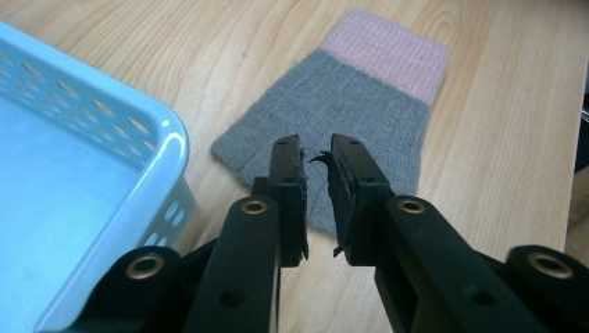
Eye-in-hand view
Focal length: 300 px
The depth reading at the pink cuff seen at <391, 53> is 20 centimetres.
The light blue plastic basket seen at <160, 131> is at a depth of 9 centimetres.
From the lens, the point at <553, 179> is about 20 centimetres away.
